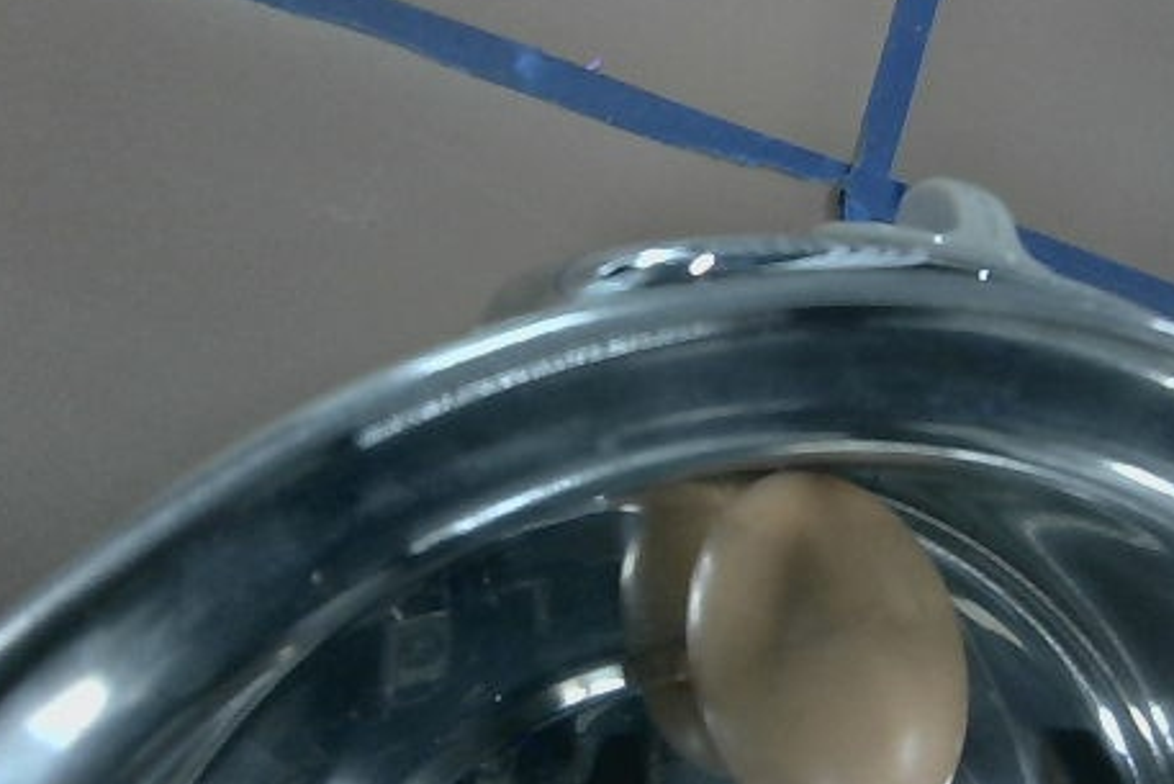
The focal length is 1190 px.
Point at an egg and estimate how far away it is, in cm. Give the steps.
Position in the image: (825, 643)
Endpoints: (689, 663), (964, 663)
Span in the image = 964 − 689 = 275 px
True span ≈ 4.2 cm
Depth = focal length × true span ÷ span in the image = 1190 × 4.2 ÷ 275 = 18.2 cm
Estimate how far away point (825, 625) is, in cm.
16.8
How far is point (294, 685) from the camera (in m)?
0.177
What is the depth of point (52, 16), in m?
0.221
